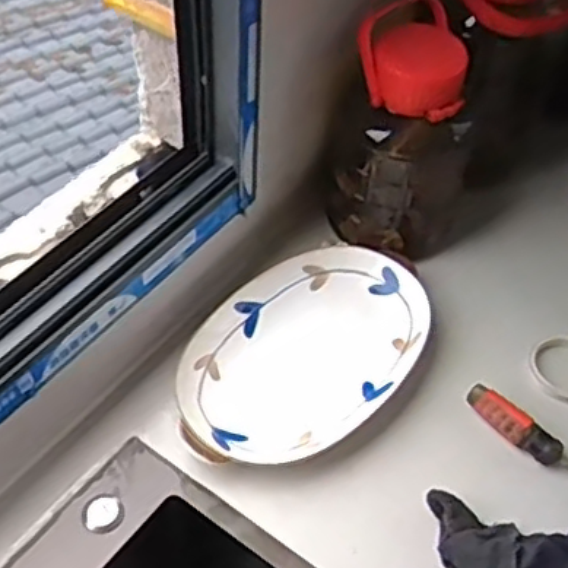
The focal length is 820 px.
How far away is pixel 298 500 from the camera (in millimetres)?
750

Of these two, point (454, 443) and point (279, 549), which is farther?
point (454, 443)

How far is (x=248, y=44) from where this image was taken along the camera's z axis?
0.731m

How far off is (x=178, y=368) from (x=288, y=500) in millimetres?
176

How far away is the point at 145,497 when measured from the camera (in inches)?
29.47

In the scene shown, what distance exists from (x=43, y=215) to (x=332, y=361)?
1.099ft

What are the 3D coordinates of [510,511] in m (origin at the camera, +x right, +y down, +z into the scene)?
(0.211, 0.213, 0.744)

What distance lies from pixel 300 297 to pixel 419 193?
6.72 inches

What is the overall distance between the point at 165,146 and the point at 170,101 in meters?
0.069

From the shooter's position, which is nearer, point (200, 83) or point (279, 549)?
point (279, 549)

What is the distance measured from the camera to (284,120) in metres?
1.745

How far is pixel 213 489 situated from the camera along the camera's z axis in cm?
74.8

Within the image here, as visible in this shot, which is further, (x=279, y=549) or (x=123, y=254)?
(x=123, y=254)

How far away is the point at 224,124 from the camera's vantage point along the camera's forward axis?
0.825 m

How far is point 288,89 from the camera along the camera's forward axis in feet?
5.733

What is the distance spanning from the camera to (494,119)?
98.2 centimetres

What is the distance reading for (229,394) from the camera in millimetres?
810

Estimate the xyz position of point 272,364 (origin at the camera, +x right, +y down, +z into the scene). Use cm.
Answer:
(-1.2, 8.4, 84.3)

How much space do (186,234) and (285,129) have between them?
96.4 cm

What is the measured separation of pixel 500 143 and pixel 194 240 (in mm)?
424

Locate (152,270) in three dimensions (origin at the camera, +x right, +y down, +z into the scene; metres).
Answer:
(-0.128, -0.012, 0.799)
